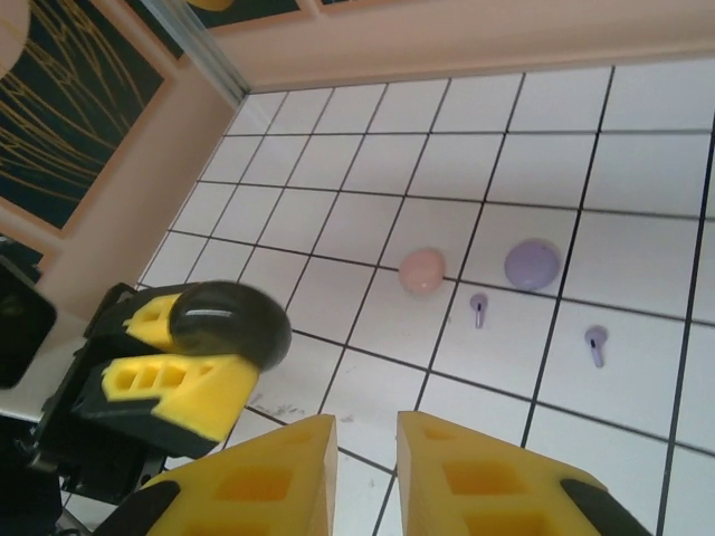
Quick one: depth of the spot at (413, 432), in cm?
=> 7.9
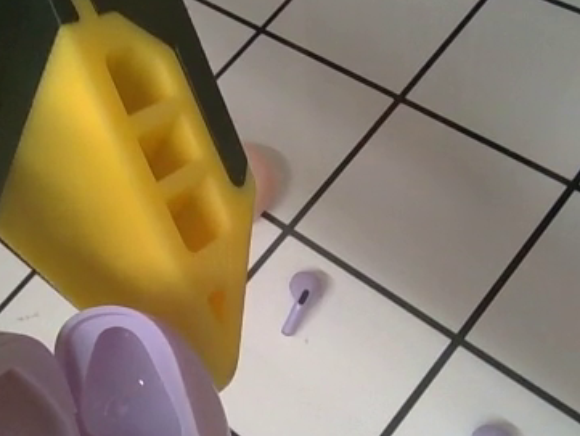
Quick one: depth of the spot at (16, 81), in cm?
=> 10.5
